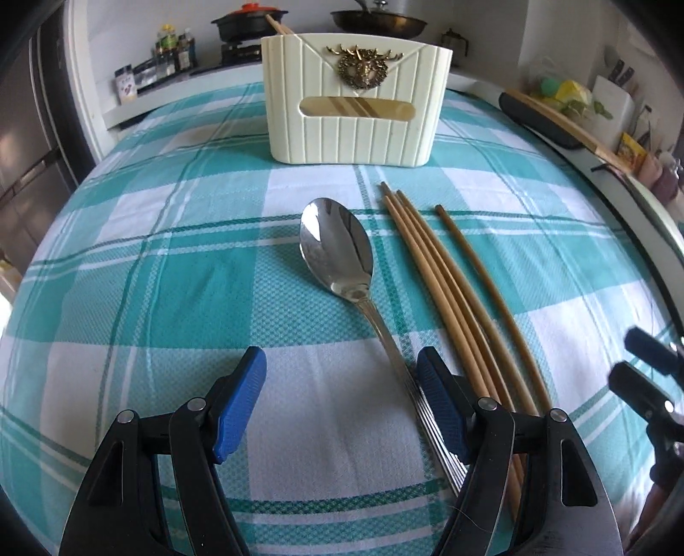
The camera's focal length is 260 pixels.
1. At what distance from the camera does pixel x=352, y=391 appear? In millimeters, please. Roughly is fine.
113mm
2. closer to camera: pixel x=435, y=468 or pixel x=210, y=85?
pixel x=435, y=468
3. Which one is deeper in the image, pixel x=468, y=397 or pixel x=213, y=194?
pixel x=213, y=194
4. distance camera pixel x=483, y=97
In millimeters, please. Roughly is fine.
499mm
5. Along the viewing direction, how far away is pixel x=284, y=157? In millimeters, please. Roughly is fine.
221mm
